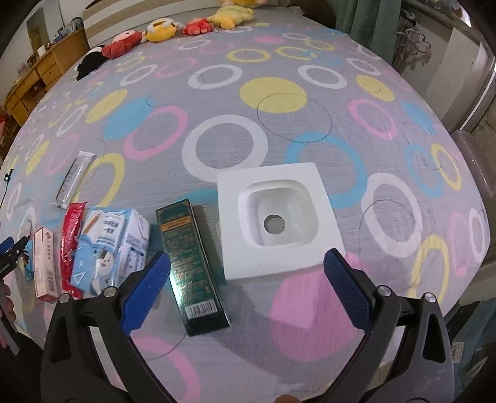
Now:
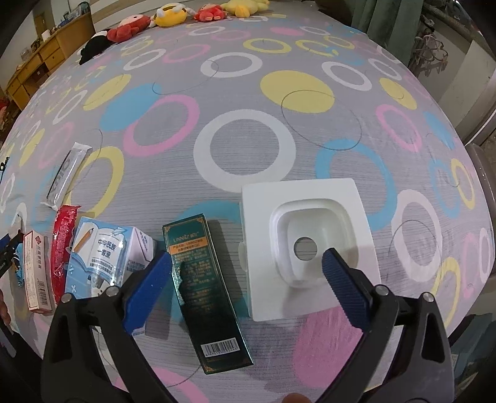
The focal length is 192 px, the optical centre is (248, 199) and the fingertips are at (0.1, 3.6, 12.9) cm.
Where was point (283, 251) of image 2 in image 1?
[253, 226]
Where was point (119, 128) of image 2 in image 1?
[119, 137]
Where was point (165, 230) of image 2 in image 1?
[158, 213]
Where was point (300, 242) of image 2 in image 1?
[271, 219]
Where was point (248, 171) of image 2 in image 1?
[227, 165]
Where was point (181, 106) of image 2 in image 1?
[172, 116]
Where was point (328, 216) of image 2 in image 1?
[292, 195]
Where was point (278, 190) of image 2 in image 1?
[246, 175]
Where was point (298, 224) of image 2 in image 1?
[267, 203]
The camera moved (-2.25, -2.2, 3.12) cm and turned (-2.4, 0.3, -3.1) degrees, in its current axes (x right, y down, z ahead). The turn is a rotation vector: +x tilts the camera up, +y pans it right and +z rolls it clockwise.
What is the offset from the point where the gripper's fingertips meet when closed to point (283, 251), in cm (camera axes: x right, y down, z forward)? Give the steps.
Same point in image 1: (253, 226)
Lens distortion: small
With the camera's turn undone = (253, 226) rotated by (2.4, -0.3, 3.1) degrees = (251, 218)
Shift in y = 218 - 251 = -33 px
Pixels from centre = 218 - 199 = 19 px
Depth = (focal length * move down - pixels from centre * move ahead) / shift = (192 * (-2.2) - 19 * 3.12) / (-33) = (-422.4 - 59.28) / (-33) = -481.68 / (-33) = 14.6 cm
Right of the camera ≈ 2.8 cm
Down from the camera ≈ 4.1 cm
Offset = (right, down, depth) - fingertips = (2.8, 4.1, 14.6) - (0.1, 3.6, 12.9) = (2.7, 0.5, 1.7) cm
Between the fingers? maybe
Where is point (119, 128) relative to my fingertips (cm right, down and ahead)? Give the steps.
Same point in image 1: (119, 137)
Lens distortion: too large to triangulate
Depth ≈ 20.3 cm
Right of the camera ≈ -17.5 cm
Down from the camera ≈ -9.6 cm
Offset = (right, down, depth) - fingertips = (-17.5, -9.6, 20.3) - (0.1, 3.6, 12.9) = (-17.6, -13.2, 7.4) cm
Between the fingers? no
